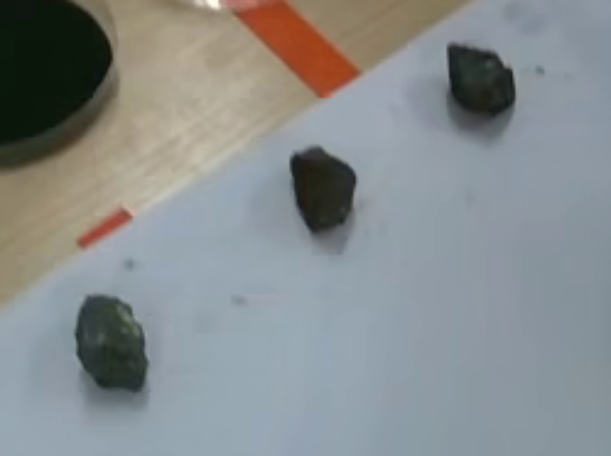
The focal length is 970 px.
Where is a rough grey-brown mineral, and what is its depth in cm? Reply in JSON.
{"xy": [111, 339], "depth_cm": 27.8}
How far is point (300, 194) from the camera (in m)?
0.315
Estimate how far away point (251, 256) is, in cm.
31.5
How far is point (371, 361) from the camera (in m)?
0.298
